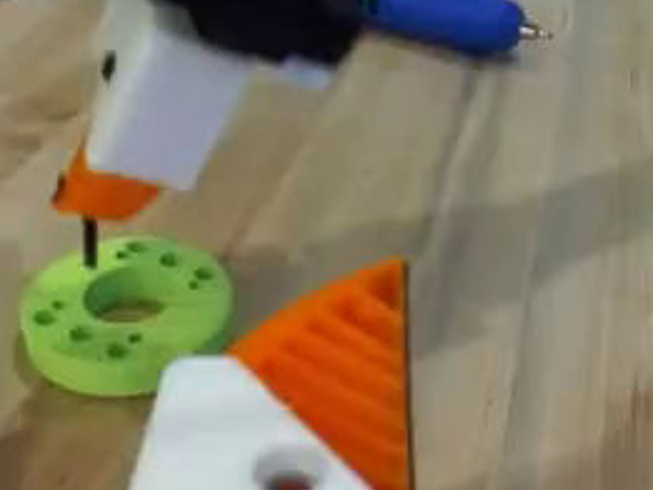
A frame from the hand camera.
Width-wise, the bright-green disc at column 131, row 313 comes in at eighty-four millimetres.
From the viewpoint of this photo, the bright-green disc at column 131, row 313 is four hundred seven millimetres away.
